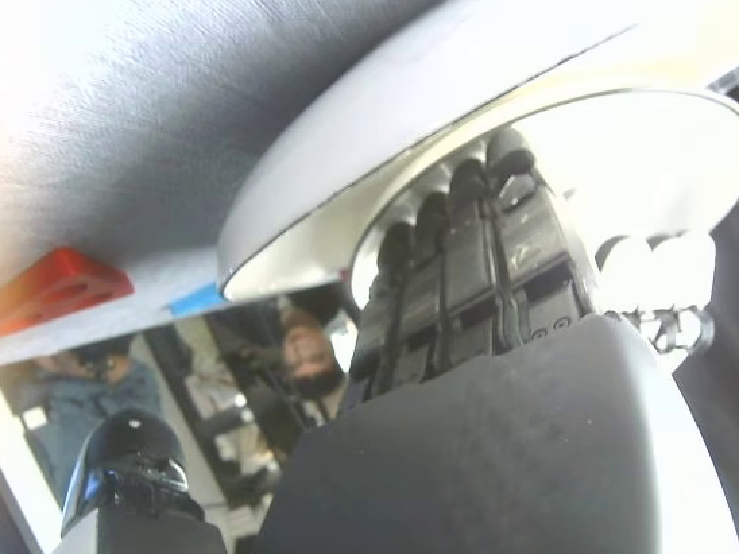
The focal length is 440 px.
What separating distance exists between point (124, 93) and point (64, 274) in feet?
0.224

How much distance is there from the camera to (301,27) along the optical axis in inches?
3.10

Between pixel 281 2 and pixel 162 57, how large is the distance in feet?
0.066

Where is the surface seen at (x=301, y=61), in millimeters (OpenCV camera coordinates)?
(-13, -41, 88)

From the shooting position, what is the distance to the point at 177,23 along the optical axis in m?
0.066

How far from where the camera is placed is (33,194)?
0.089m

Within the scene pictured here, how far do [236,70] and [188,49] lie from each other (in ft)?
0.038

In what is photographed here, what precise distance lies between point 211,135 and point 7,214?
0.144 ft

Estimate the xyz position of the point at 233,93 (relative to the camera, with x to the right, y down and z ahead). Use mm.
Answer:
(-26, -35, 88)

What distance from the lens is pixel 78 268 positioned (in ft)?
0.403

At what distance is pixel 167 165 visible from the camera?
0.102 meters

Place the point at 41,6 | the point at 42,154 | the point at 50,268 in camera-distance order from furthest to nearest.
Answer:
1. the point at 50,268
2. the point at 42,154
3. the point at 41,6

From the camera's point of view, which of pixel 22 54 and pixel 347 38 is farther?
pixel 347 38

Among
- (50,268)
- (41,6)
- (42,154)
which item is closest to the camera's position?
(41,6)

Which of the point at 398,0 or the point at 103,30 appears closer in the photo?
the point at 103,30

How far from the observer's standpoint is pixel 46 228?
0.104 meters

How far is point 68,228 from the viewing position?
0.361 ft

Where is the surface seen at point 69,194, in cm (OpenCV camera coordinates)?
(-6.3, -1.7, 9.5)

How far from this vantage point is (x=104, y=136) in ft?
0.272

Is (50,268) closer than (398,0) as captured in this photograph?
No

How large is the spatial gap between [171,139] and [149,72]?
0.022 m

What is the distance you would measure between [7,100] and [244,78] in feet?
0.121

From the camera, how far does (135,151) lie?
9.2 centimetres
